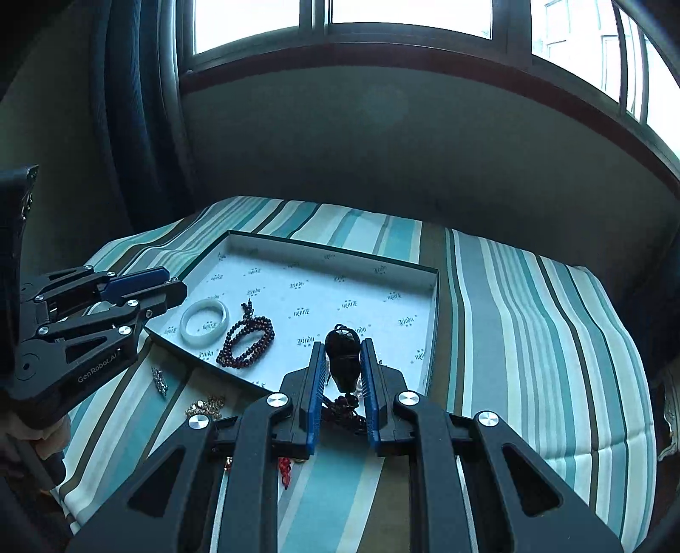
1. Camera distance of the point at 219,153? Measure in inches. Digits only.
30.0
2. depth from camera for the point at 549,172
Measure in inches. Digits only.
19.9
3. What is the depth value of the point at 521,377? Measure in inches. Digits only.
9.4
